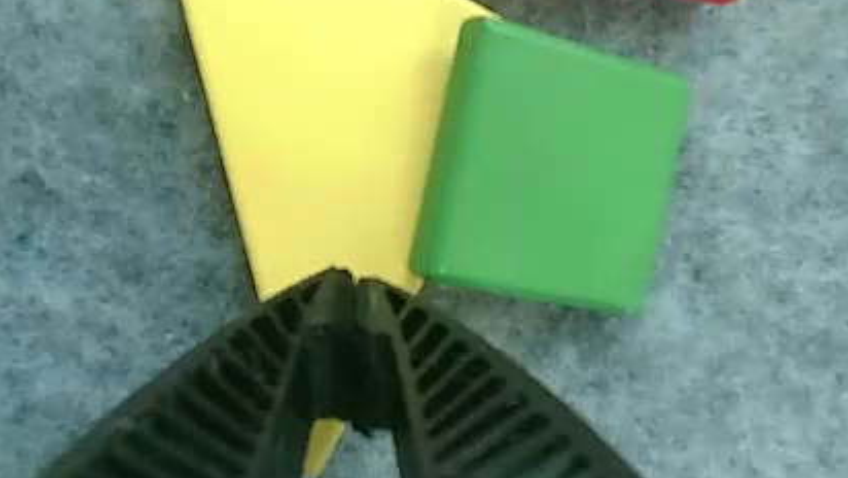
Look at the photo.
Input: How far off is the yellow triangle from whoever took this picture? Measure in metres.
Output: 0.128
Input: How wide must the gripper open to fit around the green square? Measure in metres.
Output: 0.033
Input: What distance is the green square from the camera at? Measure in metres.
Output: 0.124
